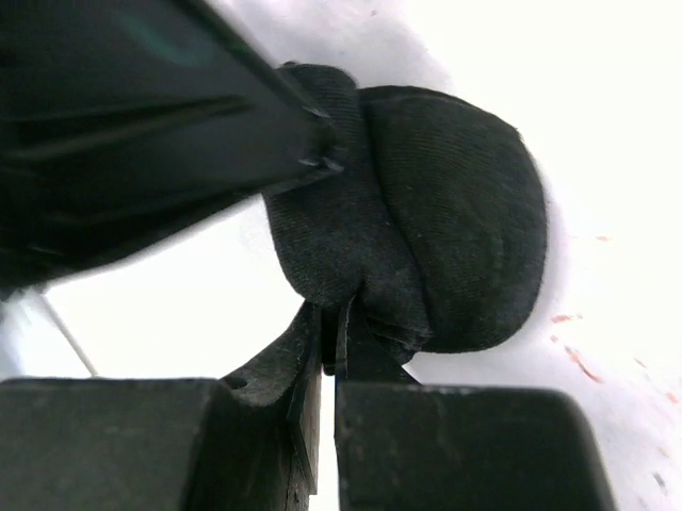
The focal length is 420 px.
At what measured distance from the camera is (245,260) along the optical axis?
0.193 metres

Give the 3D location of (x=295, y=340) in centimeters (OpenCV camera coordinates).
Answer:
(-1.3, 2.1, 10.1)

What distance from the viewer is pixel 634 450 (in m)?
0.128

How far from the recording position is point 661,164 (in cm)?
11.3

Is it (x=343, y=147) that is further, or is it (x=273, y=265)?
(x=273, y=265)

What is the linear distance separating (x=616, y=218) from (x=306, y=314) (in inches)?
3.71

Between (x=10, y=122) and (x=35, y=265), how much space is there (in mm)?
25

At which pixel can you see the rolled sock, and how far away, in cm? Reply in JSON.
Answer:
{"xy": [458, 213], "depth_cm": 12.7}

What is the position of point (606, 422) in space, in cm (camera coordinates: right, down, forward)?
(8.1, 5.3, 13.1)

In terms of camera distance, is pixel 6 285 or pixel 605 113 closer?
pixel 6 285

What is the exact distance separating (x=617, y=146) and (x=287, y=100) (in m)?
0.093

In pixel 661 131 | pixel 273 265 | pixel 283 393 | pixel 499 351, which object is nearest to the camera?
pixel 283 393

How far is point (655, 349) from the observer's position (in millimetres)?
121

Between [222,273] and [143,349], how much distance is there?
3.38 inches

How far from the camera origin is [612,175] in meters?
0.119

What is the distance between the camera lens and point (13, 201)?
73 millimetres

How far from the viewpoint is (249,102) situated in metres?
0.098

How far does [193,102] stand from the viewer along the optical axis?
9.0 centimetres
